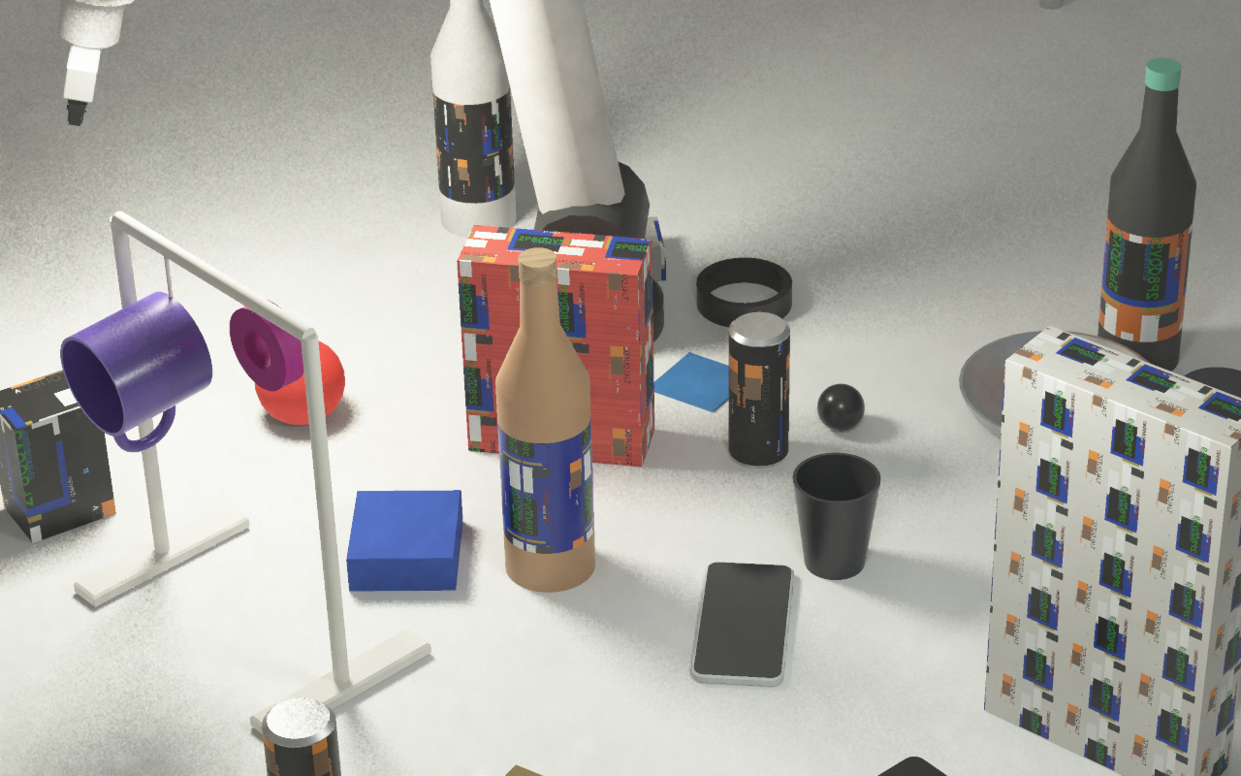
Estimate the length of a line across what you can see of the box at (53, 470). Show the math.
Actual size ≈ 13.3 cm
Opposite edges: (24, 382), (73, 528)
Size in pixels = sqrt((73 - 24)^2 + (528 - 382)^2) = 154 px
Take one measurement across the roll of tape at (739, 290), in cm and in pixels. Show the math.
Actual size ≈ 9.5 cm
Opposite edges: (696, 298), (791, 282)
Size in pixels = sqrt((791 - 696)^2 + (298 - 282)^2) = 96 px
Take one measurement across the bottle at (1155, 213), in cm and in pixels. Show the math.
Actual size ≈ 7.4 cm
Opposite edges: (1108, 208), (1192, 217)
Size in pixels = sqrt((1192 - 1108)^2 + (217 - 208)^2) = 84 px
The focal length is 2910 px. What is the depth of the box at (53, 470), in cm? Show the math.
Distance = focal length * actual size / size in pixels = 2910 * 13.3 / 154 = 251.3 cm
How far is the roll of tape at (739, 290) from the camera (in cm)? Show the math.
Distance = focal length * actual size / size in pixels = 2910 * 9.5 / 96 = 288.0 cm
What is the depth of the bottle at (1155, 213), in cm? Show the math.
Distance = focal length * actual size / size in pixels = 2910 * 7.4 / 84 = 256.4 cm
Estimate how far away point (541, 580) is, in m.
2.41
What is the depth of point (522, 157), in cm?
304.2
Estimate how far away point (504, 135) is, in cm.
286.0
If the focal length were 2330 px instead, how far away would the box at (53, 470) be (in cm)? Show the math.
Distance = focal length * actual size / size in pixels = 2330 * 13.3 / 154 = 201.2 cm
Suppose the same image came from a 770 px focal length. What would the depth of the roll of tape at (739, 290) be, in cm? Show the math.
Distance = focal length * actual size / size in pixels = 770 * 9.5 / 96 = 76.2 cm
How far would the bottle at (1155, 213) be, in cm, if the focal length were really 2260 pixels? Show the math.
Distance = focal length * actual size / size in pixels = 2260 * 7.4 / 84 = 199.1 cm
